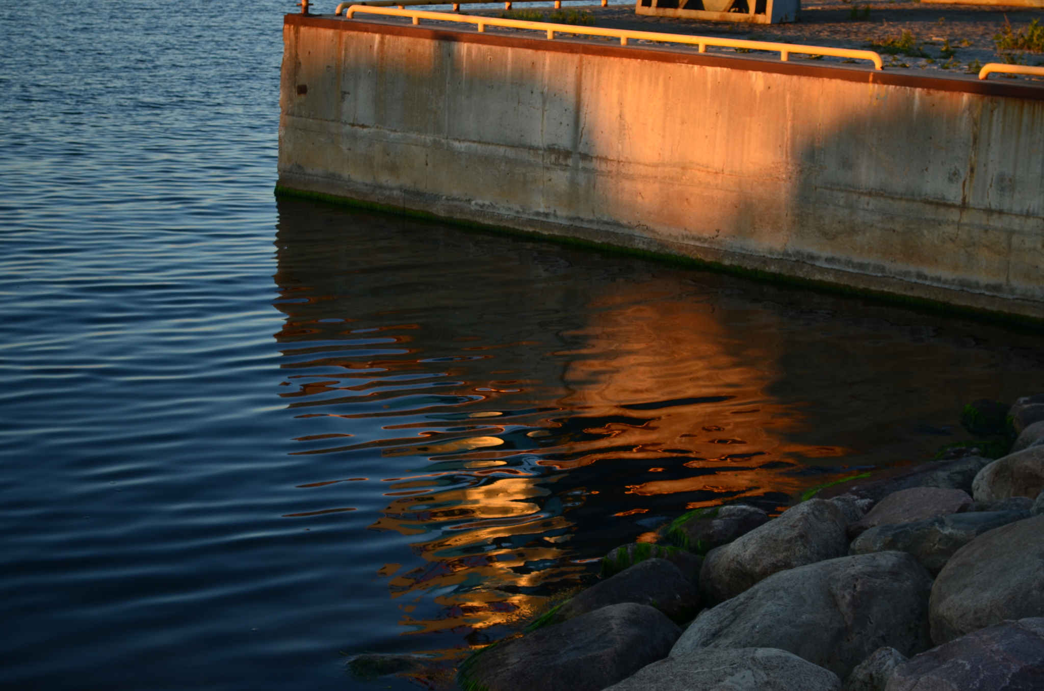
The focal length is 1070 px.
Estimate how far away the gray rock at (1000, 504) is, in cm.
611.7
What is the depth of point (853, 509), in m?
6.887
